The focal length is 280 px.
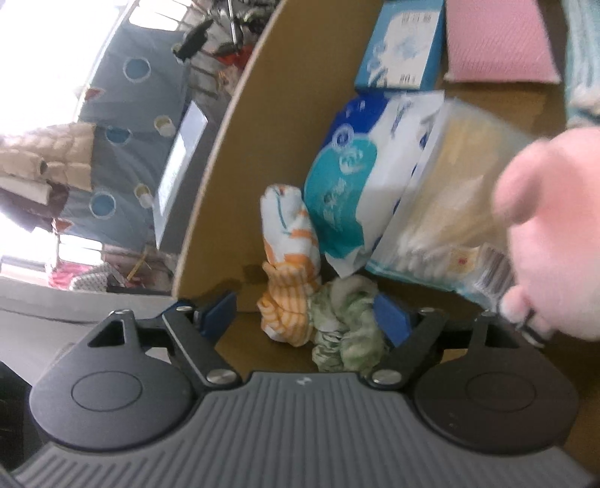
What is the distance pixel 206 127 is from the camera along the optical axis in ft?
2.86

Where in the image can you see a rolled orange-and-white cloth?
(288, 240)

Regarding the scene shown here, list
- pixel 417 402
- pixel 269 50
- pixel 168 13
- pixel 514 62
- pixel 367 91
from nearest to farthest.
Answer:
pixel 417 402, pixel 514 62, pixel 269 50, pixel 367 91, pixel 168 13

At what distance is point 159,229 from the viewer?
3.611 feet

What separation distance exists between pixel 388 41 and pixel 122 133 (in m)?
2.09

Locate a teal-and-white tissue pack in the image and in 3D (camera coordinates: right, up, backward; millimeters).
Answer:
(345, 187), at (29, 30, -191)

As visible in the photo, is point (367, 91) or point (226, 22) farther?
point (226, 22)

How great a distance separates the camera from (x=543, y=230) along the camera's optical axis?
6.9 centimetres

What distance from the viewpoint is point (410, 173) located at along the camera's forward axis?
16.7 cm

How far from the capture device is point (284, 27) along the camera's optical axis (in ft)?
0.59

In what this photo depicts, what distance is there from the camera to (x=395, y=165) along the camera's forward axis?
0.552 feet

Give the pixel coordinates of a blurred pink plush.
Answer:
[555, 233]

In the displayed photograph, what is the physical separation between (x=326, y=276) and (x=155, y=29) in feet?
7.48

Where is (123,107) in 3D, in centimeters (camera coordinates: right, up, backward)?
(-130.0, 89.5, -158.5)

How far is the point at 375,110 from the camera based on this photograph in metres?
0.19

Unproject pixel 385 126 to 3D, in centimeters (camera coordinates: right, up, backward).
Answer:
(5.6, 7.2, -17.8)

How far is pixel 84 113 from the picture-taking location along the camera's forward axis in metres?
1.42

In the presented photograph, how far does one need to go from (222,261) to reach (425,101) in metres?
0.20

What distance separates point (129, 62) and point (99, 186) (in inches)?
37.76

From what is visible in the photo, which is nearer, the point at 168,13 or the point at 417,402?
the point at 417,402

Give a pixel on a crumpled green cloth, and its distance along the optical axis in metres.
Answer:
(345, 323), 0.178 metres
